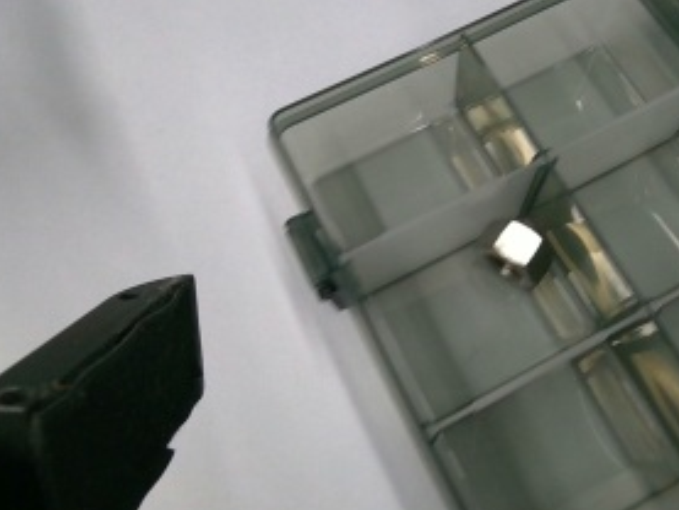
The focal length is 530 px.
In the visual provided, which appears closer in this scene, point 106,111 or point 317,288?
point 317,288

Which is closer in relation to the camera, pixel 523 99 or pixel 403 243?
pixel 403 243

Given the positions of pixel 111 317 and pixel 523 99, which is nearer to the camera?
pixel 111 317

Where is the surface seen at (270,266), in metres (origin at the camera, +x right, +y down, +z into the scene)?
(-0.023, 0.004, 0.188)

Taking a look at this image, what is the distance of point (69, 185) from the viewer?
212mm

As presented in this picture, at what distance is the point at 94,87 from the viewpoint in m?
0.224

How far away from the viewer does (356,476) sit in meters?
0.162

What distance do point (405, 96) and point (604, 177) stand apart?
75 mm

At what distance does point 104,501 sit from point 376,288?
0.387 ft

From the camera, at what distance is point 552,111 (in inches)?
7.41

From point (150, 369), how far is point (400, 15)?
7.18 inches

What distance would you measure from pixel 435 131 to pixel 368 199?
3.5 cm

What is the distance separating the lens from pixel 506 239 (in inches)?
6.15

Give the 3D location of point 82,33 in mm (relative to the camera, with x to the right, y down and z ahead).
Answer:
(-105, -92, 234)

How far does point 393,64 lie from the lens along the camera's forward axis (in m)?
0.158

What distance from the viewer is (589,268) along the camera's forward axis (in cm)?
14.6

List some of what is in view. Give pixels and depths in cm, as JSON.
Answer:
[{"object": "shiny nut", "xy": [520, 251], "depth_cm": 15.4}]

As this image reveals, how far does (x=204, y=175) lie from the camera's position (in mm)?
203
